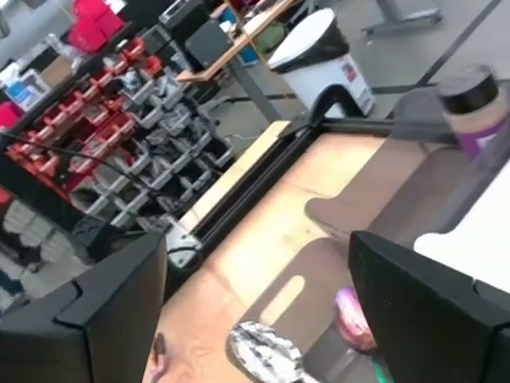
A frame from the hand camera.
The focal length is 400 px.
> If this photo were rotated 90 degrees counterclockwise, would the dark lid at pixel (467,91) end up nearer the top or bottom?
top
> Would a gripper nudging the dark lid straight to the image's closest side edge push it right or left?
right
